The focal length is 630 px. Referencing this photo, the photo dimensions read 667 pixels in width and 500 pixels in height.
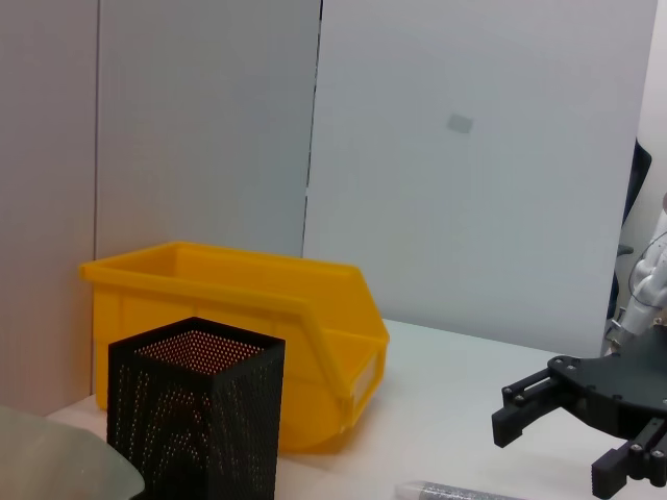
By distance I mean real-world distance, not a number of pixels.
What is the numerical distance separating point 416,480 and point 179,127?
373 mm

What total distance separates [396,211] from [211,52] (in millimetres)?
334

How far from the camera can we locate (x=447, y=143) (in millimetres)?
817

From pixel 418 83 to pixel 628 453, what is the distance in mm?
580

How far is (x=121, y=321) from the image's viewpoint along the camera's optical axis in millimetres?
482

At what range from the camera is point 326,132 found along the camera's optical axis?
0.863m

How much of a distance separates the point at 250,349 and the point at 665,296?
5.763ft

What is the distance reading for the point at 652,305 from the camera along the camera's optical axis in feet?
6.013

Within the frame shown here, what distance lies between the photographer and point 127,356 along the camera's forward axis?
0.340 meters

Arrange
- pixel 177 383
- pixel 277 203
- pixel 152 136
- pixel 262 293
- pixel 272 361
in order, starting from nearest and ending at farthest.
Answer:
pixel 177 383
pixel 272 361
pixel 262 293
pixel 152 136
pixel 277 203

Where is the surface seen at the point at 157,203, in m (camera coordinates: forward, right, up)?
(0.583, -0.154, 0.045)

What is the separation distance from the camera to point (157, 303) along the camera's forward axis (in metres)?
0.468

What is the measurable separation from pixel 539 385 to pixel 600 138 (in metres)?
0.457

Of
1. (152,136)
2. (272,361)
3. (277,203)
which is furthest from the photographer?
(277,203)

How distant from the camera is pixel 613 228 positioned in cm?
77.4

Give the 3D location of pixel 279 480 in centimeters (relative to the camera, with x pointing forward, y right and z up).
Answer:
(43.2, -3.1, -15.5)

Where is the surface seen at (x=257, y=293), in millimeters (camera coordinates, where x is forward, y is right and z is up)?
(441, -48, -28)

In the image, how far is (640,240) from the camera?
2528 millimetres

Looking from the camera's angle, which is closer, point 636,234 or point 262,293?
point 262,293

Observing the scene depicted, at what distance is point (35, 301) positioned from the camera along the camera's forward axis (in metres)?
0.469

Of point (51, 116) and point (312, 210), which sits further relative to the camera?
point (312, 210)

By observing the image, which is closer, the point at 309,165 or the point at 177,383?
the point at 177,383

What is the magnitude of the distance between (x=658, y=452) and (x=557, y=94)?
536mm
